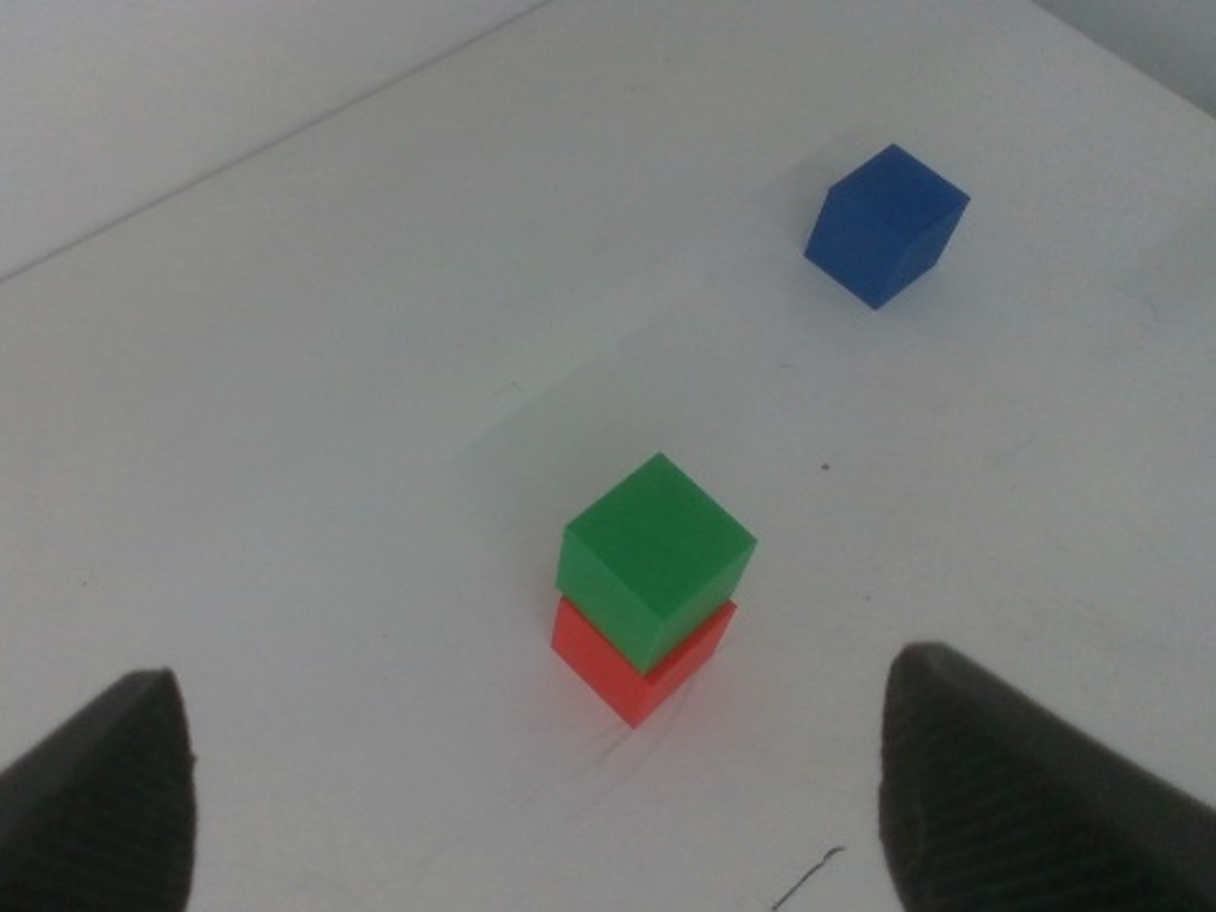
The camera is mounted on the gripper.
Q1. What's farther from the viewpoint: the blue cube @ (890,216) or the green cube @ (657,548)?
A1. the blue cube

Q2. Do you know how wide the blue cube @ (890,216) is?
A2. 66 mm

